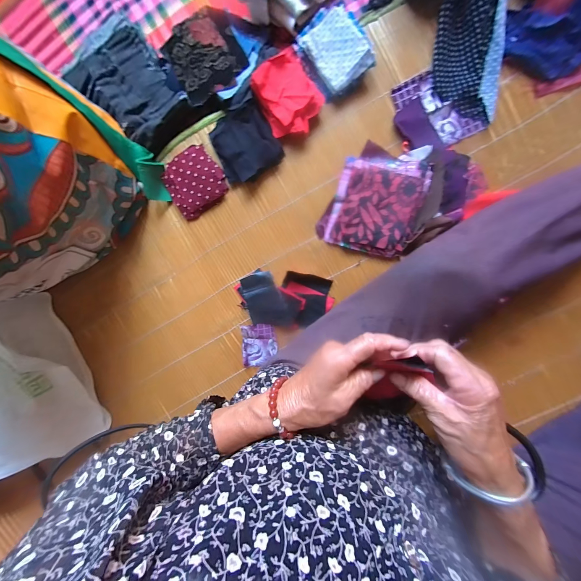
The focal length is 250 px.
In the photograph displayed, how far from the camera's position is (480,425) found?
196 mm

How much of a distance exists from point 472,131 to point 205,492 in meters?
0.506

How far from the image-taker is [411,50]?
0.333 meters

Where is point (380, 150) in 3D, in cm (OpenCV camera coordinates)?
(12.5, -19.6, 34.7)

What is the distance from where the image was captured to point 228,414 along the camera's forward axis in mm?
242

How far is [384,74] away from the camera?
336mm

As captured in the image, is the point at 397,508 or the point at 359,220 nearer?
the point at 397,508

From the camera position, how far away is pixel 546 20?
30.2 centimetres

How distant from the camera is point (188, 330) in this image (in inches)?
16.63

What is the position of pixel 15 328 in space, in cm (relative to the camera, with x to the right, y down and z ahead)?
(-47.7, 6.6, 43.0)

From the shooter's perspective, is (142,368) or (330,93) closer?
(330,93)

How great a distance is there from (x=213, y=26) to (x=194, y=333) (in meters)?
0.449

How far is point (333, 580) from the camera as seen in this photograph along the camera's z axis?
145 mm

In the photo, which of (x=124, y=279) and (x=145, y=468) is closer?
(x=145, y=468)

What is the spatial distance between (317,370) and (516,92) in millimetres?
448

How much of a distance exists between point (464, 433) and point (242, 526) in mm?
180

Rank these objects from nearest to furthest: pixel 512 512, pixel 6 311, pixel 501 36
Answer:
1. pixel 512 512
2. pixel 501 36
3. pixel 6 311

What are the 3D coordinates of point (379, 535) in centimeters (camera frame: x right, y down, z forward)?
(6.4, 17.5, 17.8)

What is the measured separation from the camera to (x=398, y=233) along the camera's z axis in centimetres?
34.5

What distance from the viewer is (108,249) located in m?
0.405

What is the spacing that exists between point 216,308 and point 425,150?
376mm

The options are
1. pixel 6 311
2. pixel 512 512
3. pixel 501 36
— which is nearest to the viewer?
pixel 512 512

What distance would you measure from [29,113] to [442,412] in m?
0.474
